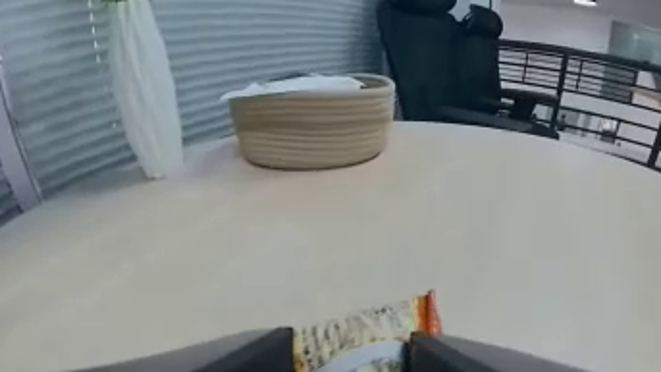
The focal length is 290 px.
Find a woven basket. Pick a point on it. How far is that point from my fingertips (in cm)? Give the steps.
Where the fingertips would meet: pixel (333, 328), depth ≈ 10.7 cm
Woven basket: pixel (293, 132), depth ≈ 30.9 cm
Ahead = object depth - fingertip depth = 30.9 - 10.7 = 20.2 cm
Right of the fingertips ≈ -5.5 cm
Down from the fingertips ≈ -11.8 cm
Distance = √(ahead² + right² + down²) = √(20.2² + (-5.5)² + (-11.8)²) = 24.0 cm
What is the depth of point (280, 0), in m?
0.59
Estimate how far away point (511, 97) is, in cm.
107.8
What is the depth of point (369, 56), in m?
0.94
